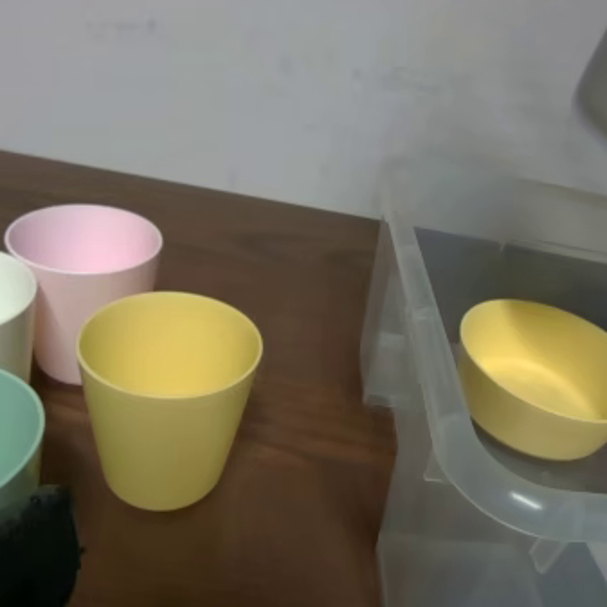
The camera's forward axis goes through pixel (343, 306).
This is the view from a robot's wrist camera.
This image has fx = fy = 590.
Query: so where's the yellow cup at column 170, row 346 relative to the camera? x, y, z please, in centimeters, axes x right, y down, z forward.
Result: (-8.7, 2.0, 29.2)
